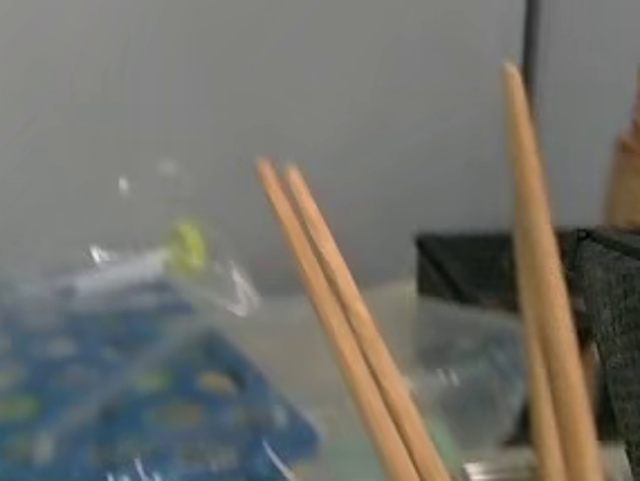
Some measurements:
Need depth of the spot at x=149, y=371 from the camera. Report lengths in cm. 42.3 cm.
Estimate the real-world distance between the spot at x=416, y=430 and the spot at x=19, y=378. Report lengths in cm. 25.5 cm.
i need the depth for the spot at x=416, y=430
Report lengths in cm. 20.6 cm.
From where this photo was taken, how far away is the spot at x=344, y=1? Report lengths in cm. 80.7 cm.
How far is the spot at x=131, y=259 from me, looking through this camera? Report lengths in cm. 49.0 cm.
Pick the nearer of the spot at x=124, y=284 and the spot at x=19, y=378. The spot at x=19, y=378.
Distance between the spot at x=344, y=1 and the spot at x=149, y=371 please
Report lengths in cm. 48.7 cm.
